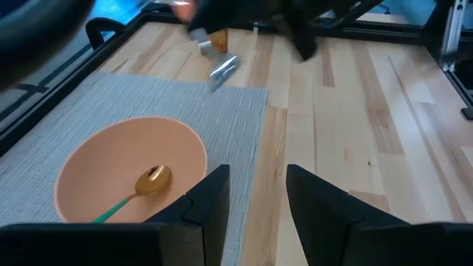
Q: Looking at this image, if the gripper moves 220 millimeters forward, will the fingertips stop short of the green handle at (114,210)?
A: no
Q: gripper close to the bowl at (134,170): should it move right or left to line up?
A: left
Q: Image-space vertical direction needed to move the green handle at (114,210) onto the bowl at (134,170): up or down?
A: up
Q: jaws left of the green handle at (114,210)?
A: no
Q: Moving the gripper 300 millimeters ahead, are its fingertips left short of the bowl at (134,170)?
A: no
